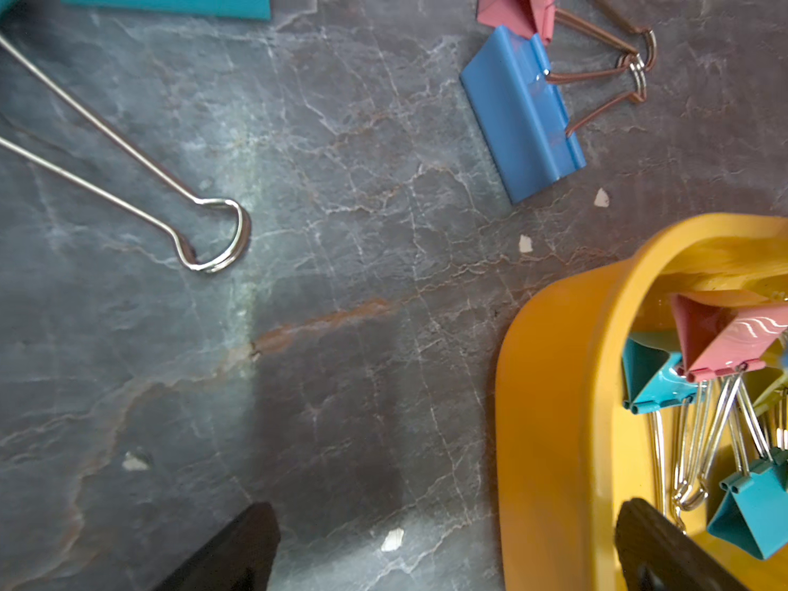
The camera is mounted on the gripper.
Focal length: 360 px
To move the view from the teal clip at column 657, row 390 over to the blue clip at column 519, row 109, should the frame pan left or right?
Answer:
Left.
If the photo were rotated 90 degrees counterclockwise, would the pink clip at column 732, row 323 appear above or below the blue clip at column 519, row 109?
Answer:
Above.
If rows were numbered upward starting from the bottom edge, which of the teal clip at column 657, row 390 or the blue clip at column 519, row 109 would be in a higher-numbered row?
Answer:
The blue clip.
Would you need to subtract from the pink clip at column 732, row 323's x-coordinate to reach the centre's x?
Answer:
Yes.
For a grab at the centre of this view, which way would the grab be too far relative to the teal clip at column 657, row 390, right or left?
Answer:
Left.
